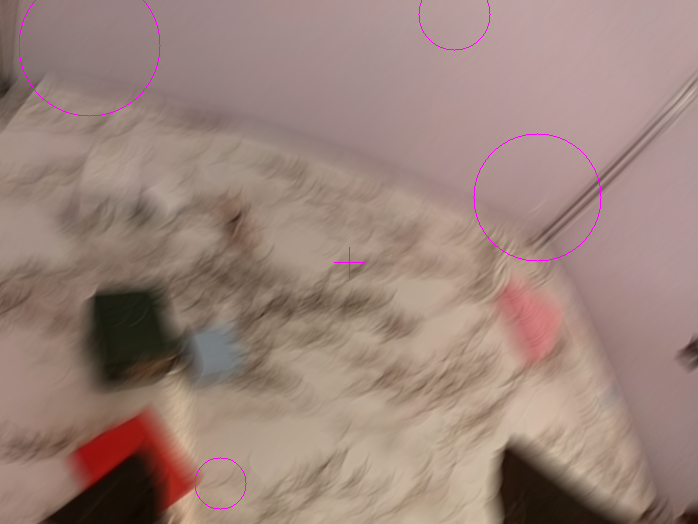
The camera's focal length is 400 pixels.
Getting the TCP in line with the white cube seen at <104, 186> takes 20 centimetres to the left and 2 centimetres up.
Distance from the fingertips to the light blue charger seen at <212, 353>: 24 centimetres.
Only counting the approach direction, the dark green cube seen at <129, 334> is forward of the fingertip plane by 15 centimetres.
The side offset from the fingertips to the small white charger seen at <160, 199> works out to 17 centimetres to the left.
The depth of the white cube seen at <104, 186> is 32 centimetres.
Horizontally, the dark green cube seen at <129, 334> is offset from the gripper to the left.
